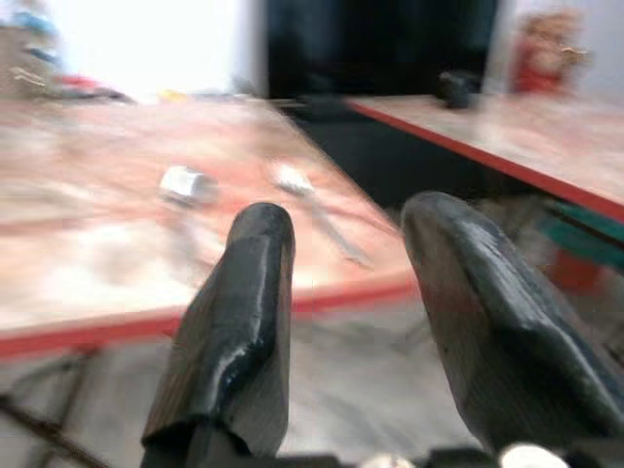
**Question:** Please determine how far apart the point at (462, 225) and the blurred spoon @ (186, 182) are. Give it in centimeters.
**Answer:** 33

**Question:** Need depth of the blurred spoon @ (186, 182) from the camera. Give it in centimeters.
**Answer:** 37

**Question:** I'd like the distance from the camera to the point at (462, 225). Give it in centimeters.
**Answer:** 7

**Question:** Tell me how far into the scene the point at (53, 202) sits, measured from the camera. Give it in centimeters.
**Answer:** 33

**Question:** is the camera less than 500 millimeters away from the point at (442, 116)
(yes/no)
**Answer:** No

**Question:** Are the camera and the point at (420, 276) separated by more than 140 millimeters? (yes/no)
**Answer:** No

